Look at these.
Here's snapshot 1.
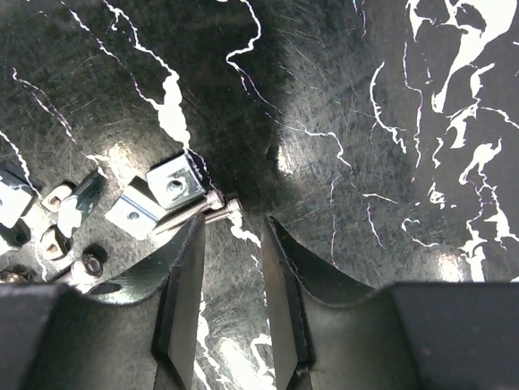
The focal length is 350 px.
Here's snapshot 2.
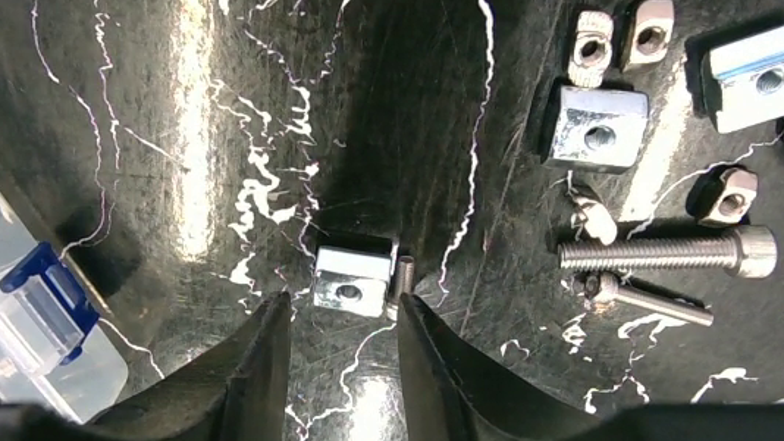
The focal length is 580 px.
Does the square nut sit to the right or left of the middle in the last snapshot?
right
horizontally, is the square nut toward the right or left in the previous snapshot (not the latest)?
left
